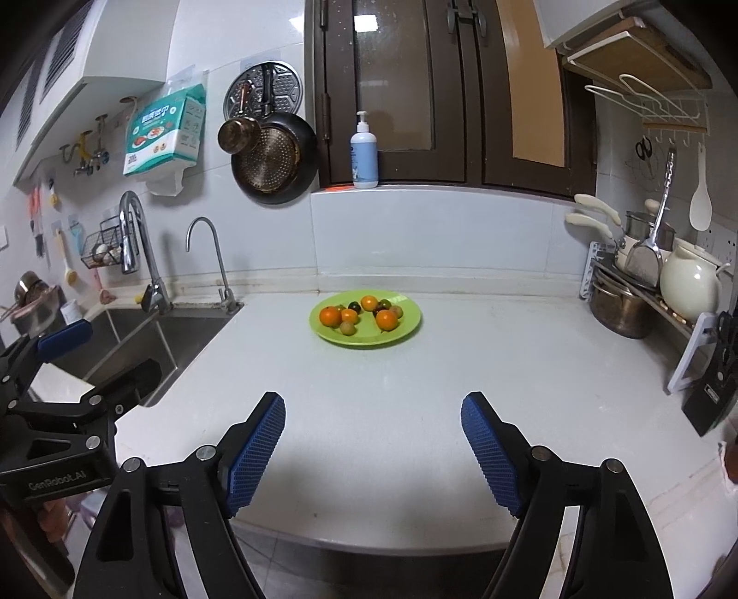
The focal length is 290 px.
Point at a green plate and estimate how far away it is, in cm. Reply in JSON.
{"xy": [367, 335], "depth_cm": 51.6}
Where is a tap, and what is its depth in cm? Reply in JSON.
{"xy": [155, 296], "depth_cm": 63.9}
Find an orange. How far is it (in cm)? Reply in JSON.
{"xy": [329, 317], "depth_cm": 52.4}
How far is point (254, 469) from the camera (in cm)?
7.9
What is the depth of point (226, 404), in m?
0.370
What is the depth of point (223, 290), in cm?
73.1
